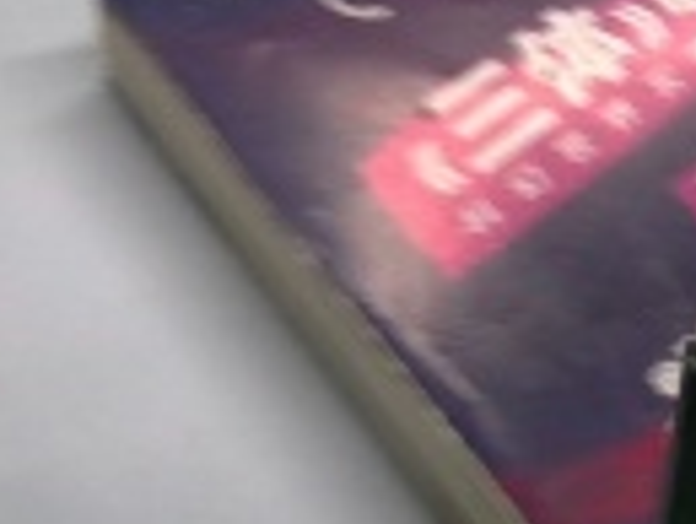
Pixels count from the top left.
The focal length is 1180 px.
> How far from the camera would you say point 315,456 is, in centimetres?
Looks like 16.7 centimetres.
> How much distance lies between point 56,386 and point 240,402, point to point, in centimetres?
It comes to 2.7 centimetres.
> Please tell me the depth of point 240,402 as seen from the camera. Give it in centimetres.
Depth: 17.0 centimetres.
